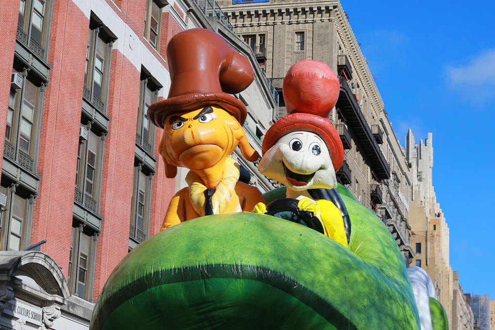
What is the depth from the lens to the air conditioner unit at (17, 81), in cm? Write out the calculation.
Opposite edges: (16, 71), (16, 89)
True size across the line of sight: about 41.2 cm
Size in pixels = 89 - 71 = 18 px
Focal length: about 770 px
Depth = focal length * true size / size in pixels = 770 * 41.2 / 18 = 1762.4 cm
